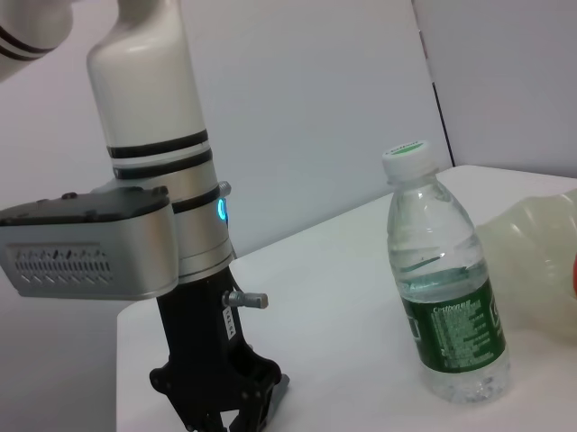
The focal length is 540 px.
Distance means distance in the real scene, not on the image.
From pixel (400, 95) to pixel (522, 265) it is 45.1cm.
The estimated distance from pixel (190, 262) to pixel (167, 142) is 7.2cm.
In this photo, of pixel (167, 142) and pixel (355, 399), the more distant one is pixel (355, 399).
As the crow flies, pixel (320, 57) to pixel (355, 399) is 55.2cm.
